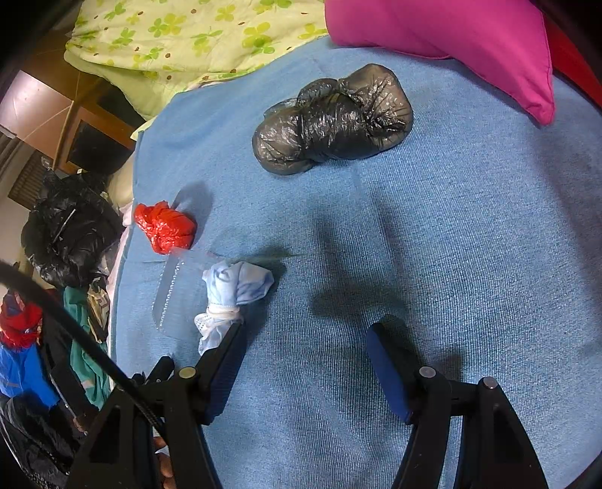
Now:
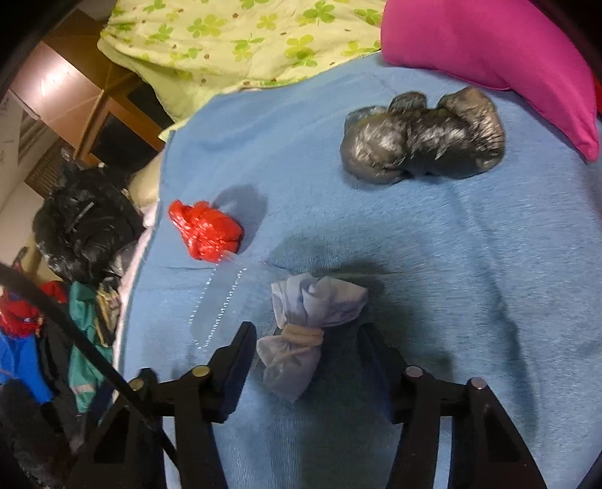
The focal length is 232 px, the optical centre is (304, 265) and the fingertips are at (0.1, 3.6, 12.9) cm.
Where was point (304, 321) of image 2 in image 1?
[219, 300]
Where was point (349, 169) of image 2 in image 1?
[262, 164]
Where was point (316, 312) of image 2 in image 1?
[227, 292]
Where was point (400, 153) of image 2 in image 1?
[297, 145]
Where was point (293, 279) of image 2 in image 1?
[212, 266]
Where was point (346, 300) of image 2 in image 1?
[252, 281]
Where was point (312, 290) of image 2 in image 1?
[221, 274]
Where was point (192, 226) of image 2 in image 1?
[153, 226]
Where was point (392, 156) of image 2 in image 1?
[291, 149]
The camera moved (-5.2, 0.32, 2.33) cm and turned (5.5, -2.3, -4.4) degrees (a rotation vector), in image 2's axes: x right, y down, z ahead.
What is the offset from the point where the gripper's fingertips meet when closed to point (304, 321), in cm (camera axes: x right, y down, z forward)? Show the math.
Match in image 1: (219, 300)
Lens distortion: too large to triangulate
Estimated depth ≈ 12.1 cm
Right of the camera = (x - centre x) * depth / focal length = (304 - 304) * 12.1 / 232 = 0.0 cm
Down from the camera = (y - centre y) * depth / focal length = (321 - 265) * 12.1 / 232 = 2.9 cm
From the fingertips = (right, down, depth) - fingertips = (0.0, 2.9, 12.1) - (0.1, 3.6, 12.9) = (-0.1, -0.7, -0.8) cm
Between the fingers? yes
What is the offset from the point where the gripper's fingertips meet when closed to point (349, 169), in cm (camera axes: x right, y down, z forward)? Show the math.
Match in image 1: (262, 164)
Lens distortion: too large to triangulate
Estimated depth ≈ 15.0 cm
Right of the camera ≈ 3.1 cm
Down from the camera ≈ -6.7 cm
From the fingertips = (right, down, depth) - fingertips = (3.1, -6.7, 15.0) - (0.1, 3.6, 12.9) = (3.0, -10.3, 2.1) cm
Between the fingers? no
